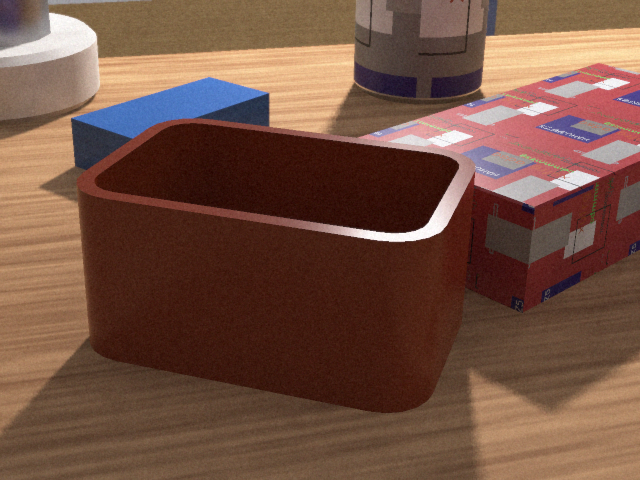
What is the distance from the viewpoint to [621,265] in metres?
0.397

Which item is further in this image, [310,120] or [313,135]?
[310,120]

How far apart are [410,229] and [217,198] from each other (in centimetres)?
7.2

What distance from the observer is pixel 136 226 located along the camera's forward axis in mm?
305

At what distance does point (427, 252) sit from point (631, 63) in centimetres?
42.7

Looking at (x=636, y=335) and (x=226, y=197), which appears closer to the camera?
(x=636, y=335)

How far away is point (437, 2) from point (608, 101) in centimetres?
13.1

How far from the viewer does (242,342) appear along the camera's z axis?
1.017ft

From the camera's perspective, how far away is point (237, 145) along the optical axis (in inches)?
14.42

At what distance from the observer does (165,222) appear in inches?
11.86

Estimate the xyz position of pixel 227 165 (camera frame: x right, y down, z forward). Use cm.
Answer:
(-3.3, -2.7, 37.1)

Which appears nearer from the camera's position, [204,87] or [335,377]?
[335,377]

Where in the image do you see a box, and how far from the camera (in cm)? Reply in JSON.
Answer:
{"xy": [545, 180], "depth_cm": 36.6}

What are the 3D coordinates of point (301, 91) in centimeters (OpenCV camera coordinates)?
(-1.1, -8.5, 59.2)

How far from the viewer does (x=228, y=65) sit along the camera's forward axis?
63.8cm

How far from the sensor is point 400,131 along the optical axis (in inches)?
16.15

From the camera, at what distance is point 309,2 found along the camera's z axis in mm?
4930

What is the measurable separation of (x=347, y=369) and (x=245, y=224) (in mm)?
52
